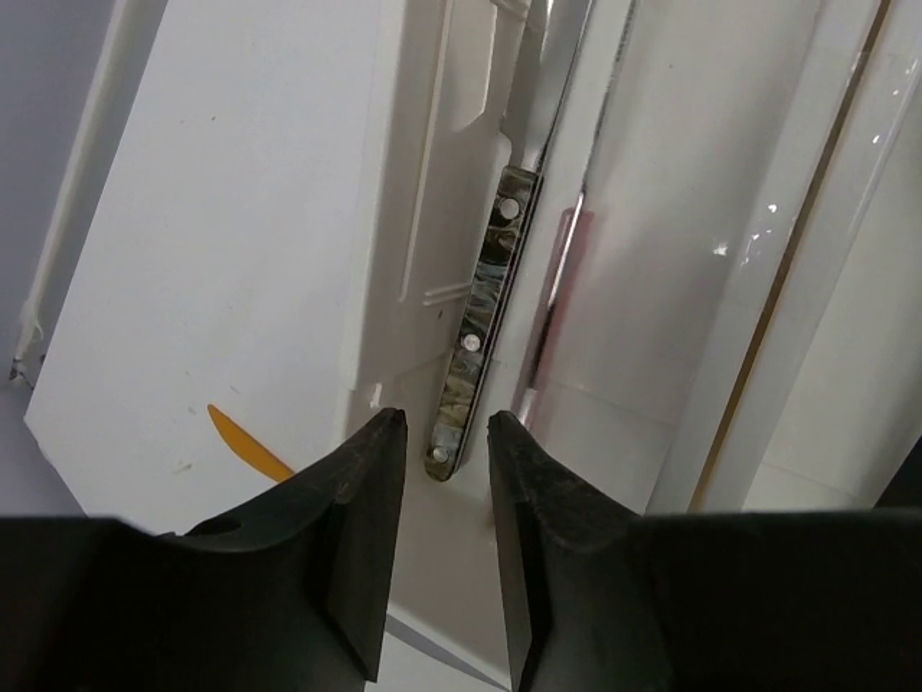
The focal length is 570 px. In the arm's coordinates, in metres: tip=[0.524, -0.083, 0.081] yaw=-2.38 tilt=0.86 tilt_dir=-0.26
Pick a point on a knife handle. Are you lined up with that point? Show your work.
Knife handle: pixel (483, 319)
Spot straight below the gripper: (526, 376)
Error right in the image ~ -0.012 m
Error up in the image ~ 0.019 m
Image right, in the arm's axes = (cos(yaw), sin(yaw)) = (cos(-2.38), sin(-2.38)) = (-0.724, -0.690)
Image up, in the arm's axes = (-sin(yaw), cos(yaw)) = (0.690, -0.724)
Move = error right * image right + error up * image up = -0.012 * (-0.724, -0.690) + 0.019 * (0.690, -0.724) = (0.022, -0.005) m
New position = tip + move = (0.524, -0.083) + (0.022, -0.005) = (0.546, -0.088) m
Length of the move = sqrt(0.022**2 + (-0.005)**2) = 0.023 m
Lined up (within 0.02 m)? 0.023 >= 0.02, so no
